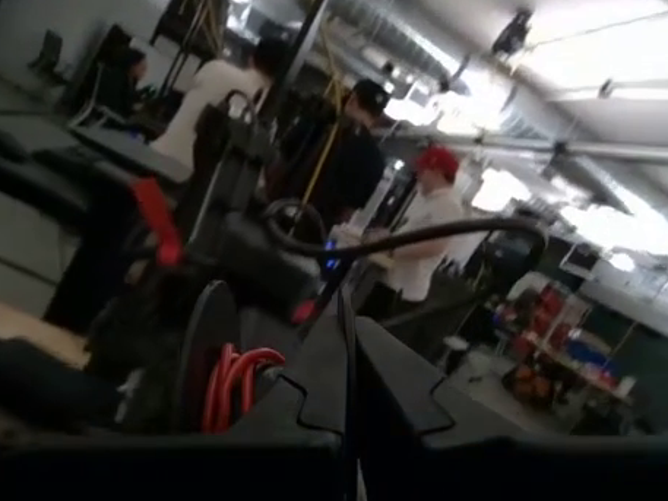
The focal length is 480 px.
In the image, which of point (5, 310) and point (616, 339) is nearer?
point (5, 310)

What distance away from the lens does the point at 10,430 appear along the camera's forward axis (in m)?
0.165

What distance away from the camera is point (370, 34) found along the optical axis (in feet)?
15.137

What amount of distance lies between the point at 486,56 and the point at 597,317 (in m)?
2.780

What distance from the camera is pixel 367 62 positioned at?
15.739 feet

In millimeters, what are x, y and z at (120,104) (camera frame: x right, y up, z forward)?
(-1899, 1298, 4087)

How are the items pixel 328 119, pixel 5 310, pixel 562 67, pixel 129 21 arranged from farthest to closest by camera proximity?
pixel 129 21 → pixel 562 67 → pixel 328 119 → pixel 5 310

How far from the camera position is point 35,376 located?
0.554 feet

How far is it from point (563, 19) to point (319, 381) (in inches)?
167.84

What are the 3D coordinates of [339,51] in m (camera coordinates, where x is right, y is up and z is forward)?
(0.048, 1.974, 4.745)

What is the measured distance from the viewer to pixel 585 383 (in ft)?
15.543

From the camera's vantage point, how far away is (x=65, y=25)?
4.621 meters

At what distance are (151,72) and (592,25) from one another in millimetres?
3725

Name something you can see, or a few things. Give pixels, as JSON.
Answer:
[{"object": "thin strand", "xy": [351, 304]}]

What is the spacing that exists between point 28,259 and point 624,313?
5126mm

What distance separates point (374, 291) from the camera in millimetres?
2701

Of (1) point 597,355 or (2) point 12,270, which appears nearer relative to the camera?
(2) point 12,270

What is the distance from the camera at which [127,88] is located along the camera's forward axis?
4.177 metres
